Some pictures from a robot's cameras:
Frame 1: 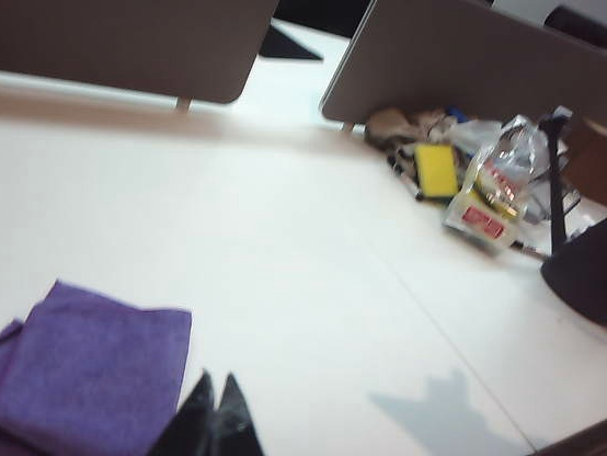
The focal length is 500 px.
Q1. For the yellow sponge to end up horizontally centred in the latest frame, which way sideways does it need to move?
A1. Left

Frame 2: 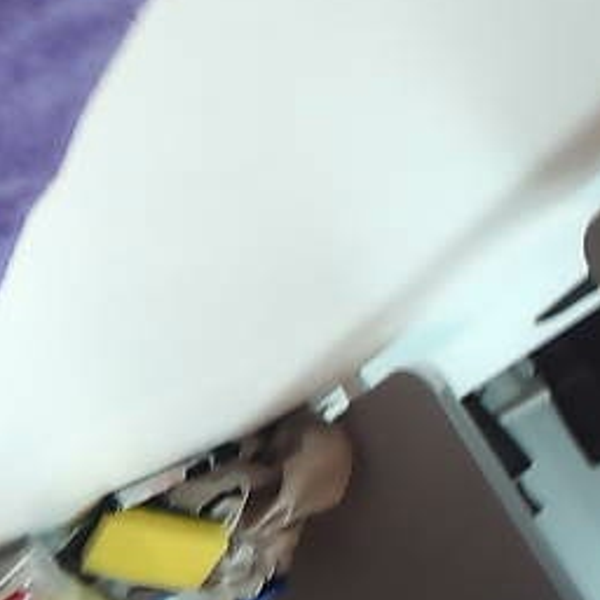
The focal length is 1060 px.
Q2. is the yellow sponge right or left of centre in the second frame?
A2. Left

